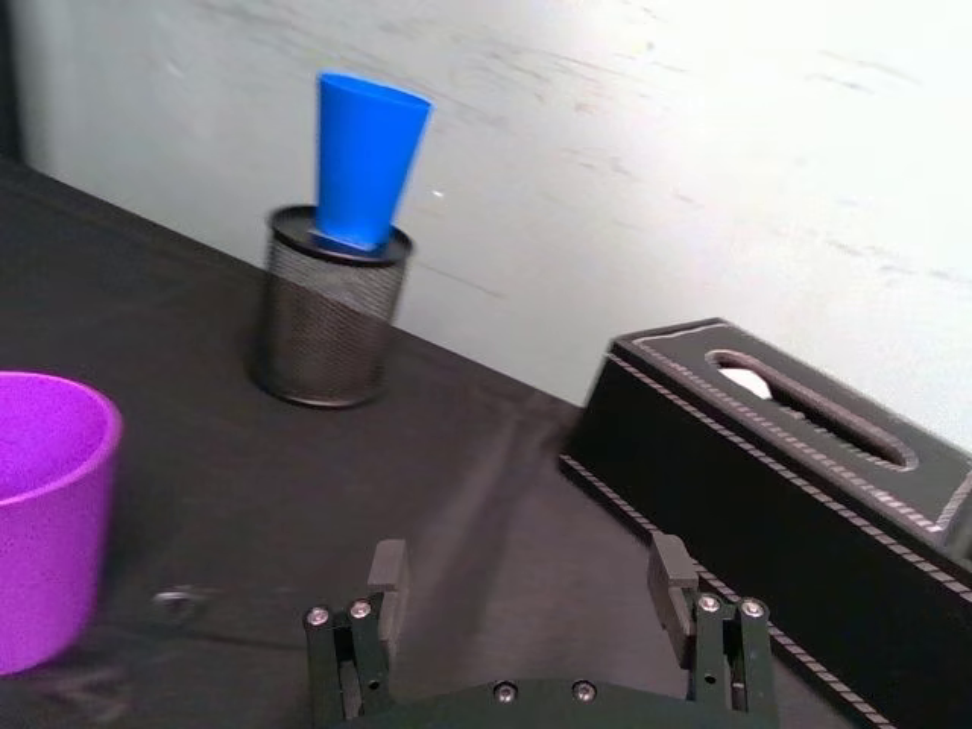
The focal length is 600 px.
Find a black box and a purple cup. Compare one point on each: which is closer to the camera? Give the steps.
Black box: at (775, 456), depth ≈ 27.0 cm
Purple cup: at (46, 509), depth ≈ 15.3 cm
Comparison: 15.3 < 27.0
Closer to the camera: purple cup
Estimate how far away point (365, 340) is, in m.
0.35
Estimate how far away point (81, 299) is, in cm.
38.8
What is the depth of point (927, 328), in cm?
56.6
